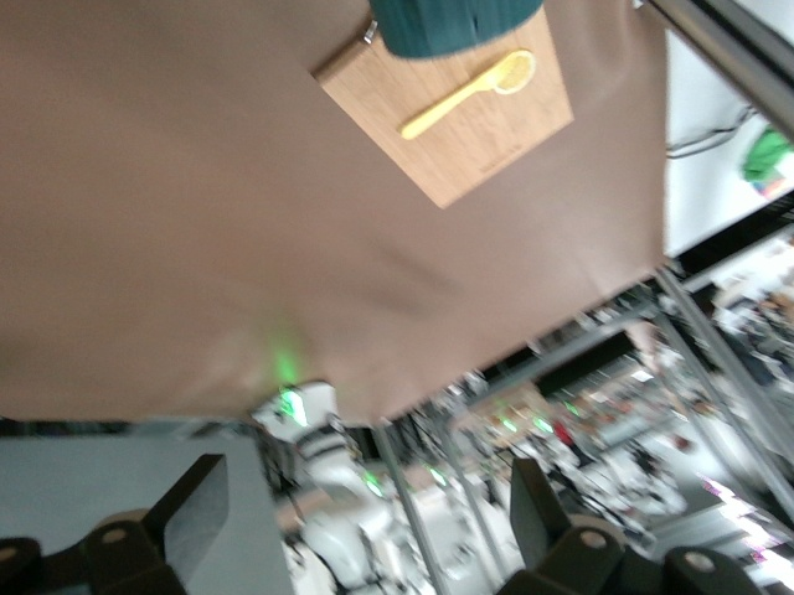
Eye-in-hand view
<question>Along the approach axis only, how far from the fingertips to the cup near (x=452, y=22), in mm?</question>
<answer>60 millimetres.</answer>
<question>How far is the cup near (x=452, y=22) displaced vertically from the end effector's aim, in the end effector frame, in mm?</question>
<answer>Up by 180 millimetres.</answer>
<question>Relative to the gripper, how far over to the left or right is the cup near (x=452, y=22), in mm?</question>
<answer>Right by 33 millimetres.</answer>
